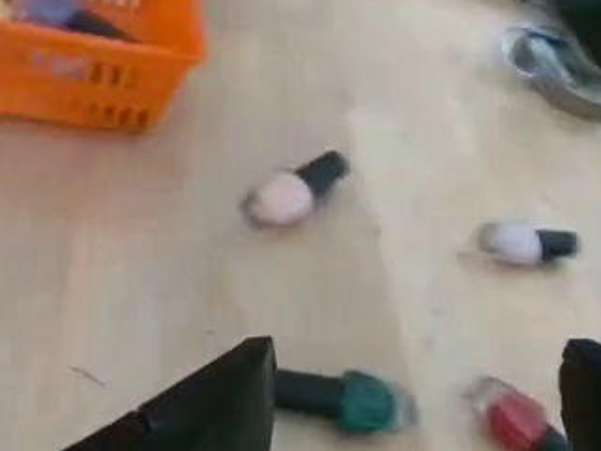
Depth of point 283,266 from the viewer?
27 centimetres.

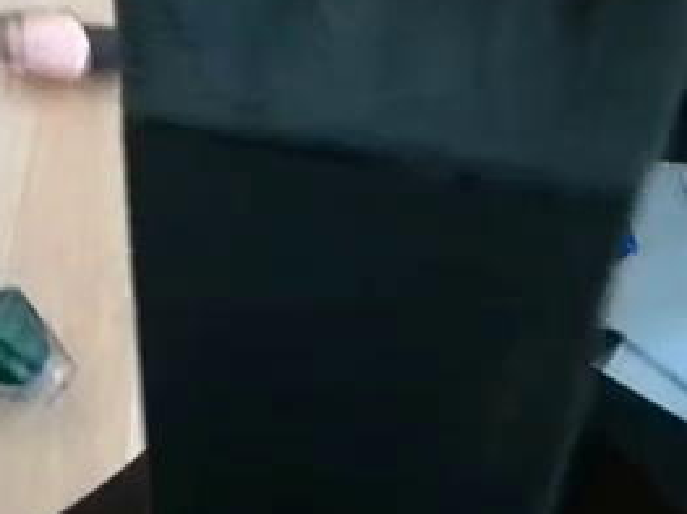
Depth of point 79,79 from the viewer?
31 centimetres.

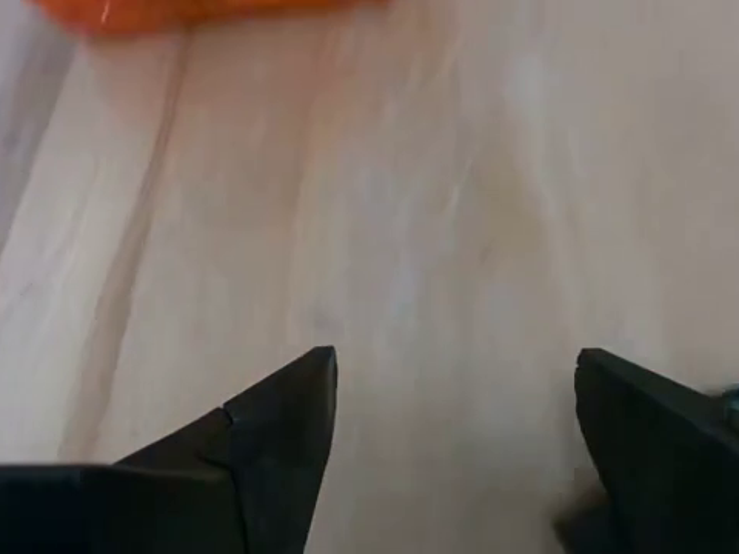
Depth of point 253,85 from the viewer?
17 centimetres.

